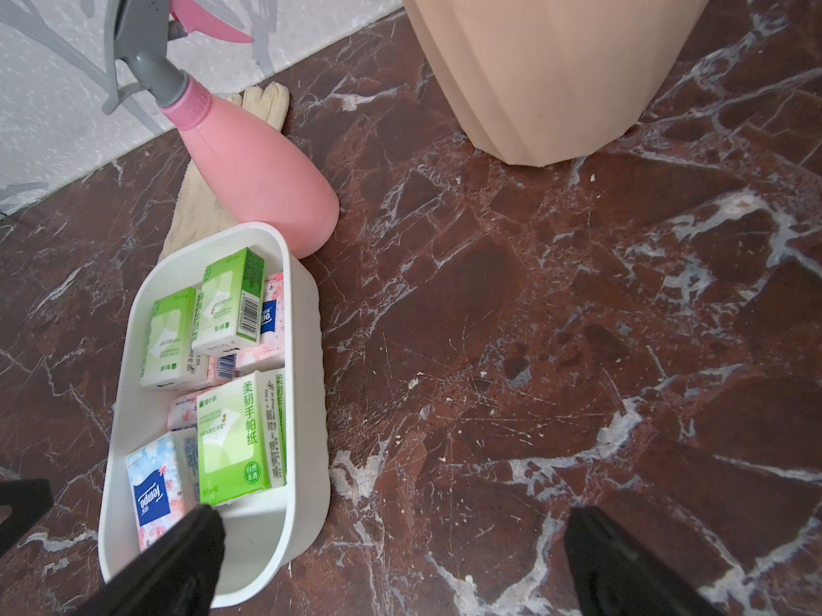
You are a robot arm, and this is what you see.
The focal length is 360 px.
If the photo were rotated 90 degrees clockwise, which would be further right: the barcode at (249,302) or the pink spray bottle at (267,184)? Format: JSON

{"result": "the pink spray bottle"}

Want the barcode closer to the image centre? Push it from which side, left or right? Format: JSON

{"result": "left"}

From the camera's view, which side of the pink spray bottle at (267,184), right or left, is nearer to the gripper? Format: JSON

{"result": "right"}

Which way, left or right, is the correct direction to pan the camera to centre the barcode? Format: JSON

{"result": "left"}

